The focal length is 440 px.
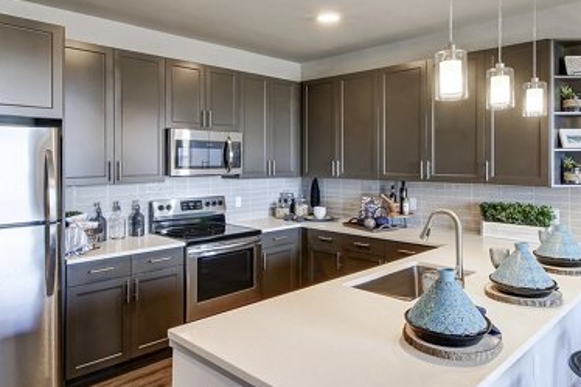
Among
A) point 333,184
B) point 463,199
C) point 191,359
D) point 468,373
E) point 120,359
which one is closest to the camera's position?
point 468,373

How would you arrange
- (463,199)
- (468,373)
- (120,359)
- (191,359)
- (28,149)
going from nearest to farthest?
(468,373)
(191,359)
(28,149)
(120,359)
(463,199)

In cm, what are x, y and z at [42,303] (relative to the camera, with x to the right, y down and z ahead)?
(-139, 61, 263)

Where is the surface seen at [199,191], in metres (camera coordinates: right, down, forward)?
(-0.83, -0.03, 4.14)

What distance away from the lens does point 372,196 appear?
14.5 feet

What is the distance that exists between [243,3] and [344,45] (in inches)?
55.7

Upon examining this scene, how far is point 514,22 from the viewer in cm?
326

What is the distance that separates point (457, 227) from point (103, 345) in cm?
241

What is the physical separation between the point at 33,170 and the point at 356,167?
2.61m

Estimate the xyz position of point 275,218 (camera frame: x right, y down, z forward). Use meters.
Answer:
(-0.15, 0.25, 4.66)

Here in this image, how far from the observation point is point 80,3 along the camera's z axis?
308cm

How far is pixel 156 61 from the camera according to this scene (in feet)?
11.4

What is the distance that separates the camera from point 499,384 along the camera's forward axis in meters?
1.85

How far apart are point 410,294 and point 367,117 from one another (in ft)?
6.27

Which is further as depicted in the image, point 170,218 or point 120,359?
point 170,218

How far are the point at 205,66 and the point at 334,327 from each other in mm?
2774

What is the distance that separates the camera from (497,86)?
201 cm

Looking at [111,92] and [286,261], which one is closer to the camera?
[111,92]

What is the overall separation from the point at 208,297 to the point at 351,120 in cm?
201

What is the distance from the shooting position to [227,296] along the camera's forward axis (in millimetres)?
3704

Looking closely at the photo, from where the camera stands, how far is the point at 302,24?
3.47 m

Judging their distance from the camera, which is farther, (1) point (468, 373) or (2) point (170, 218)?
(2) point (170, 218)

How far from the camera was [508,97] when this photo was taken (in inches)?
79.2
